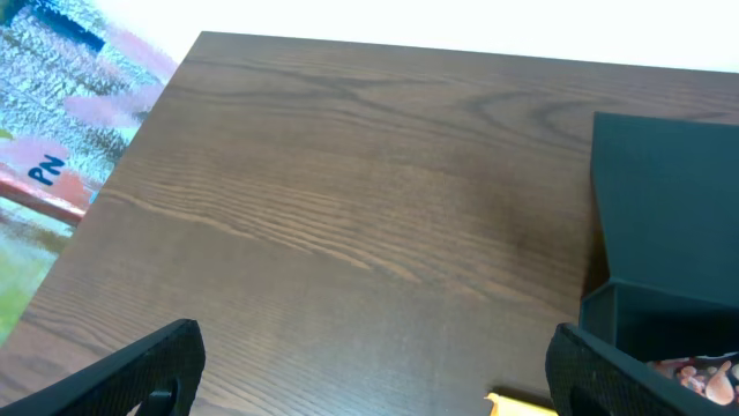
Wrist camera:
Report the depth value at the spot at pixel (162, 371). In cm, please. It's 7.8 centimeters away.
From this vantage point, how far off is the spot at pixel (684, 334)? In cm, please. The depth is 35.3 centimeters.
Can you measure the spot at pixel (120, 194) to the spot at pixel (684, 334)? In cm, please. ~72.5 centimeters
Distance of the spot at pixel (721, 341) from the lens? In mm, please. Approximately 346 millimeters.
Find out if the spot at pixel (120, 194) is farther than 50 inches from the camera No
